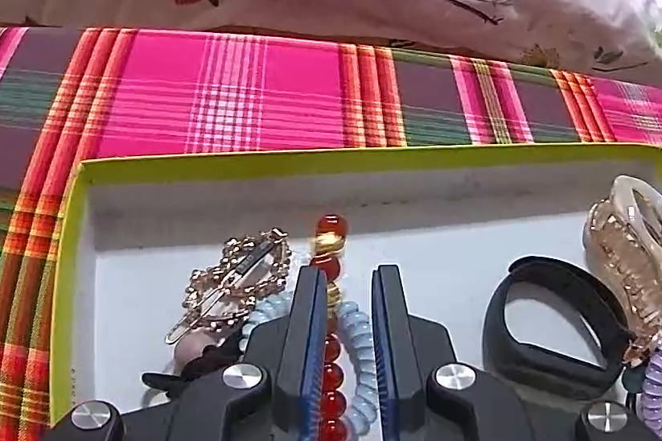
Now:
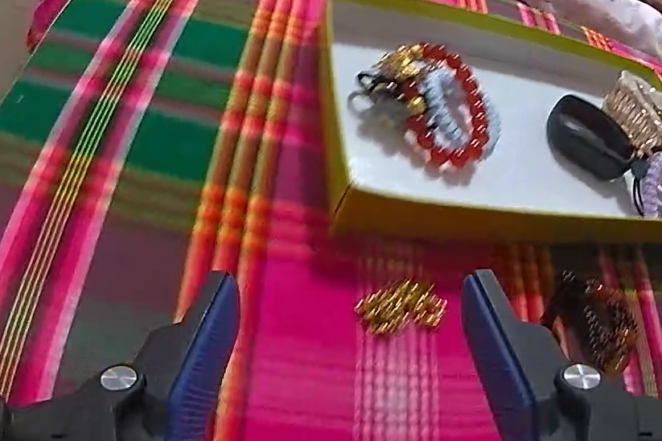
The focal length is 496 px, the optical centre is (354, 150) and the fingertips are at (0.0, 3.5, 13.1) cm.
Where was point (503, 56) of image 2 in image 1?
[418, 193]
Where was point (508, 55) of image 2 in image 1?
[428, 190]
